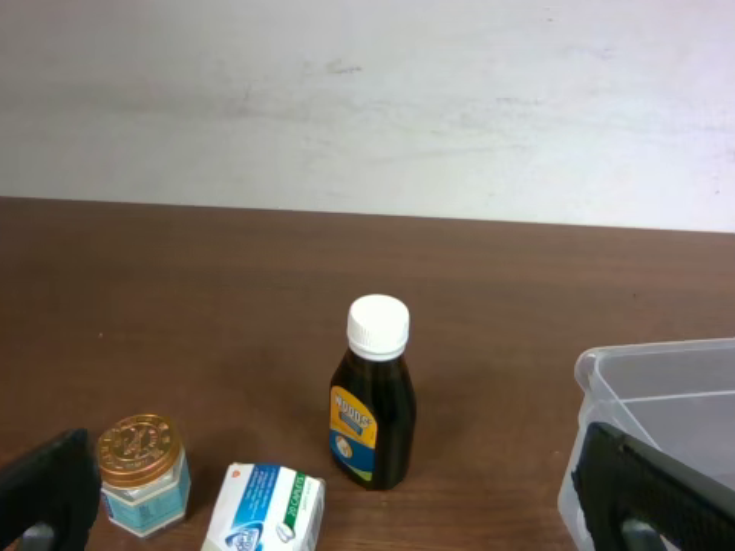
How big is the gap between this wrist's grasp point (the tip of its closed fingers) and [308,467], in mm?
217

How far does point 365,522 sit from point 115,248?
1.309 feet

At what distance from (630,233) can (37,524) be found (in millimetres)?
664

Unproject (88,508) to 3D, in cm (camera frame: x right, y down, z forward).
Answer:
(-5.2, 4.3, 8.9)

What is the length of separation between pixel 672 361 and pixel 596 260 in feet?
0.998

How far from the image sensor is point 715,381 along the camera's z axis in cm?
27.9

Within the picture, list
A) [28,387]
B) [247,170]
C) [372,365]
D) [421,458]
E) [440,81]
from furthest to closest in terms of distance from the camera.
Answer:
[247,170], [440,81], [28,387], [421,458], [372,365]

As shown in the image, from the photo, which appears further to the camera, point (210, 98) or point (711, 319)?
point (210, 98)

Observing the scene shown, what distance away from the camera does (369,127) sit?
0.575m

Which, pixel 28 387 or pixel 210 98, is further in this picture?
pixel 210 98

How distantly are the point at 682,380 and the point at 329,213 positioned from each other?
0.435m

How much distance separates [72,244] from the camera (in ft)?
1.705

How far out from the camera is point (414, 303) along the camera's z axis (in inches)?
17.90

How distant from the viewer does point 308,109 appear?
0.565 meters

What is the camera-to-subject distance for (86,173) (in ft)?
1.985

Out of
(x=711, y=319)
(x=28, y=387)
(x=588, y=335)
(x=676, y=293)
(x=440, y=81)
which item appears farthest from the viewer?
(x=440, y=81)

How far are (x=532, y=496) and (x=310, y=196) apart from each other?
433 millimetres

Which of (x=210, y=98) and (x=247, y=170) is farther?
(x=247, y=170)

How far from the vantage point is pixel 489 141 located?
58.2 cm

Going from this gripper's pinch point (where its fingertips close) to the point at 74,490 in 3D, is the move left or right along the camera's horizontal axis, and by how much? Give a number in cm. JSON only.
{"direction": "left", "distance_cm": 4.6}

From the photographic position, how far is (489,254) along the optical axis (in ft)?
1.802

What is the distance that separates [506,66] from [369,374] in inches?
16.92

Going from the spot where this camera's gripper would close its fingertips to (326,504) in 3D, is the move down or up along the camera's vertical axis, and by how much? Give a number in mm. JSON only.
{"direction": "down", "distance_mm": 93}

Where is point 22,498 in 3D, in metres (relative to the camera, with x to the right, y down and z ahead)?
(-0.051, 0.033, 0.071)

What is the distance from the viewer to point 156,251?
0.516 meters

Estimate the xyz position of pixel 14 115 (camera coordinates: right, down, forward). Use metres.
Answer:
(-0.423, -0.192, 0.570)

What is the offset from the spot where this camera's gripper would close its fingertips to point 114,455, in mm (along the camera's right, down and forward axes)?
(-117, 53, 138)
